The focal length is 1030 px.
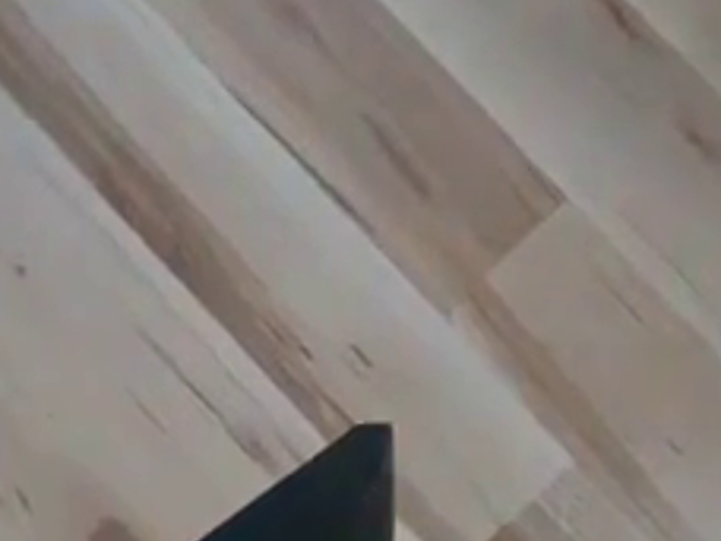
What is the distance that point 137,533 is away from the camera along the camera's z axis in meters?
0.284

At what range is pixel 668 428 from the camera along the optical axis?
251 millimetres

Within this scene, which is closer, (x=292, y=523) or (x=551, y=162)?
(x=292, y=523)

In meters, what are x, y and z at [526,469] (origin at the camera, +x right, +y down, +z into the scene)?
(0.043, 0.051, 0.259)

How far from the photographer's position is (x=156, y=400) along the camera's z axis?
0.282 metres

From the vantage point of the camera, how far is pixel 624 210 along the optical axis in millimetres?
252

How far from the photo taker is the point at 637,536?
25.3cm

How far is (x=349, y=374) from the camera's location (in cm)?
26.9

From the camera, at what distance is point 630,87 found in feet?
0.825

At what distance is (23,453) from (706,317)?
0.186 m

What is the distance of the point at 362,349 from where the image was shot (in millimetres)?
269

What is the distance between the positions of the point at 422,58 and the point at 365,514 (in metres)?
0.192

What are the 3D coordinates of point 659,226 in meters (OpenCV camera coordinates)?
(0.075, -0.011, 0.250)

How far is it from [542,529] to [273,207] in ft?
0.357

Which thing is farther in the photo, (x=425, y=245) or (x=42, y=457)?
(x=42, y=457)

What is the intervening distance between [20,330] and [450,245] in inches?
4.73

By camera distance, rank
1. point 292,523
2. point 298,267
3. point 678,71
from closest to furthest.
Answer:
point 292,523 → point 678,71 → point 298,267

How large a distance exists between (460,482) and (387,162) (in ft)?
0.277

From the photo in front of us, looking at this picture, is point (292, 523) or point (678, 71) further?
point (678, 71)

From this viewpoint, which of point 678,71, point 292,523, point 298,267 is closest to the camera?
point 292,523

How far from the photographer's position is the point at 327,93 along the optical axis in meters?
0.269

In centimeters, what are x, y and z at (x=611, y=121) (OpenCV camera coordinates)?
(6.4, -3.7, 25.3)

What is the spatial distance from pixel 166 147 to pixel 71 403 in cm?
7.4
